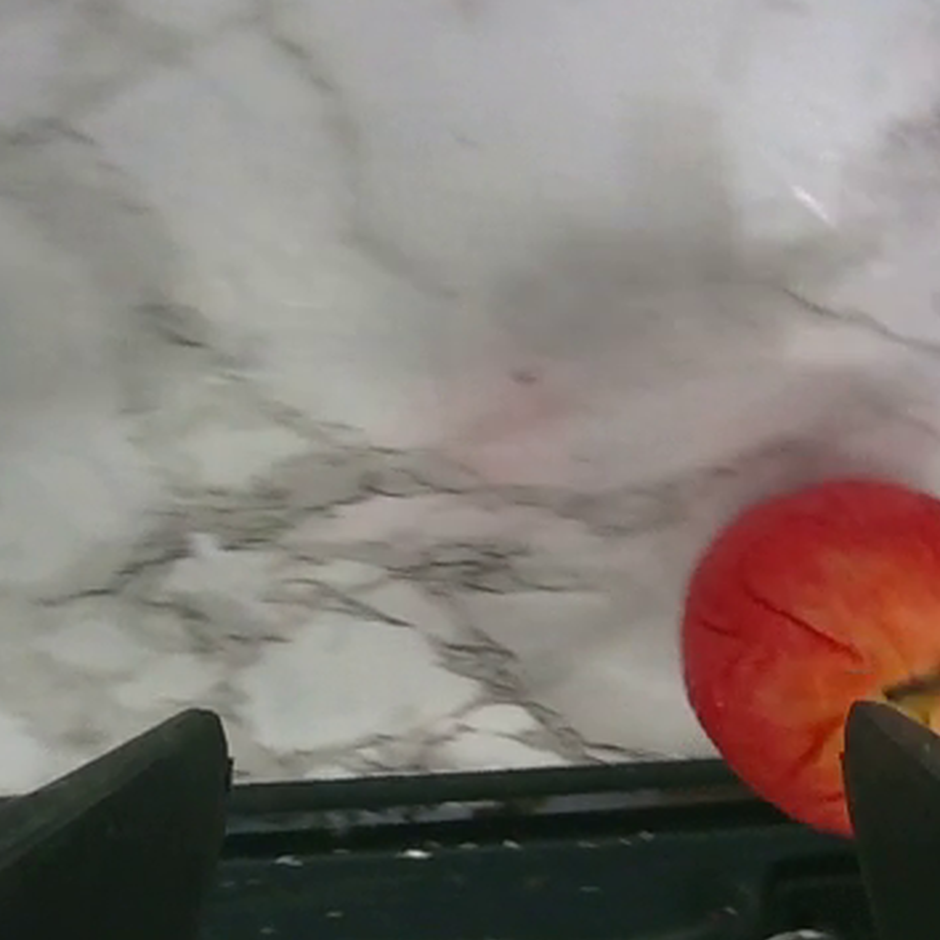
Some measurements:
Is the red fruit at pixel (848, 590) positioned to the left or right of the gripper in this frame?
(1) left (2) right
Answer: (2)
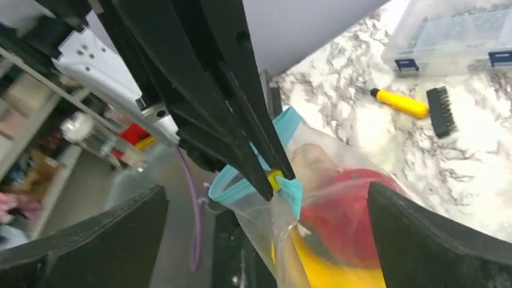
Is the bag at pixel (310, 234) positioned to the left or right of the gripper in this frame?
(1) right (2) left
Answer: (1)
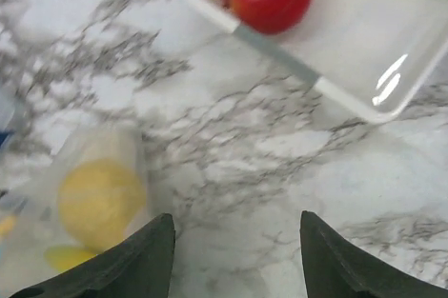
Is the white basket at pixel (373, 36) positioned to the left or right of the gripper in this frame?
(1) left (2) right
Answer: (2)
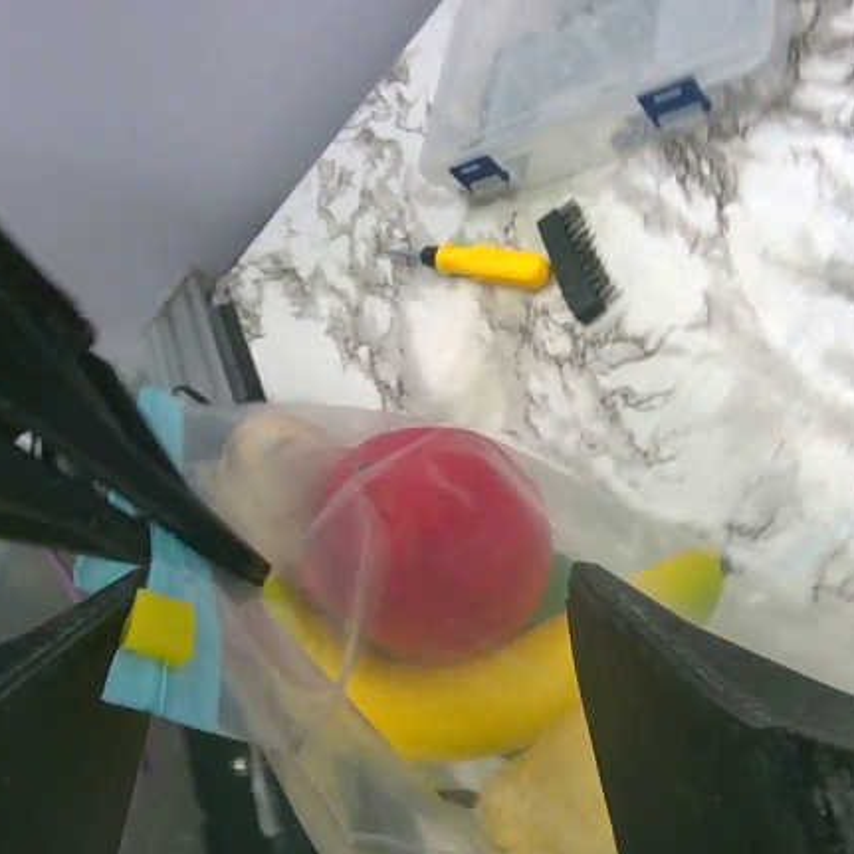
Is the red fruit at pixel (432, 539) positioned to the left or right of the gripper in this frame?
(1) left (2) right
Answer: (2)
